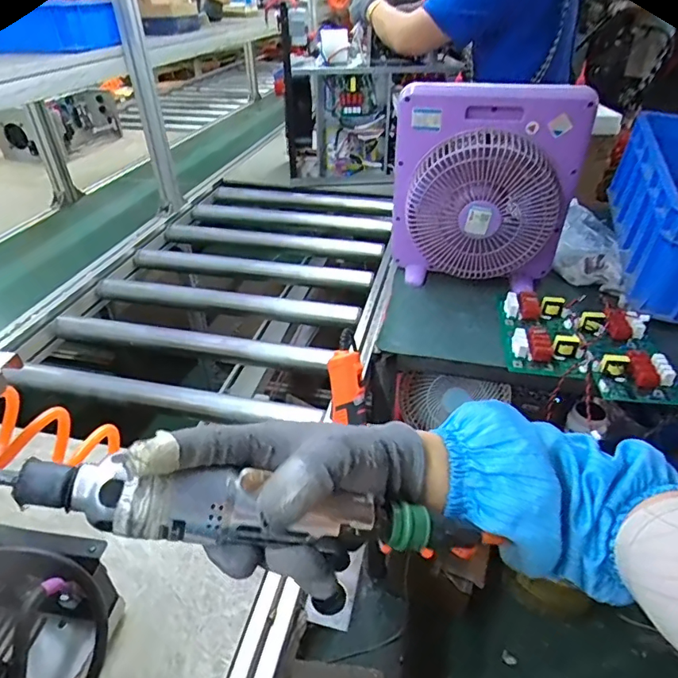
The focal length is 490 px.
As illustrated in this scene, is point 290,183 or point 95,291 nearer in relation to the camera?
point 95,291

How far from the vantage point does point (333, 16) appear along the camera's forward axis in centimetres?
224.5

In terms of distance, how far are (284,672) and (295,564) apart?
32.9cm

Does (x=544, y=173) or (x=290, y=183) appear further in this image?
(x=290, y=183)

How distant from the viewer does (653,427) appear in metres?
1.12

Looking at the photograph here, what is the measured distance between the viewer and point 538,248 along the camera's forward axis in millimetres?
871

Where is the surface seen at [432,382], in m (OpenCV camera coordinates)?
(0.179, 0.083, 0.942)

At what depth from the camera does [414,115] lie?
79.3 cm

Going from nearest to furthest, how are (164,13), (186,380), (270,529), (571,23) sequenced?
(270,529), (571,23), (164,13), (186,380)

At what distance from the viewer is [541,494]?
0.30m

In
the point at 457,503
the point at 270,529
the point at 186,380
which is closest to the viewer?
the point at 270,529

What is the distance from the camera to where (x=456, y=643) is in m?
1.10

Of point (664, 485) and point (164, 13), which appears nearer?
point (664, 485)

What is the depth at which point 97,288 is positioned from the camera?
106.8 cm

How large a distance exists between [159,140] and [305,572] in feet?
3.92

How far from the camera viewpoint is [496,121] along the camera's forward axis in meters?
0.76

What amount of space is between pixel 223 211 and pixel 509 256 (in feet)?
2.67

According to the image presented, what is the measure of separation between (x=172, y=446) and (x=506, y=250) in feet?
2.51

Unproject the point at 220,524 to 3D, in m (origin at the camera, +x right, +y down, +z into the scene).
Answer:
(-0.060, 0.093, 0.248)

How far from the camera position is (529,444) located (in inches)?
12.34

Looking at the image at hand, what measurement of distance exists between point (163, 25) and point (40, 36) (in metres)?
0.36

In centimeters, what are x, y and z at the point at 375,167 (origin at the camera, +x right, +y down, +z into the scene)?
(10.4, -49.2, 141.1)

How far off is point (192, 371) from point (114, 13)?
1.00m
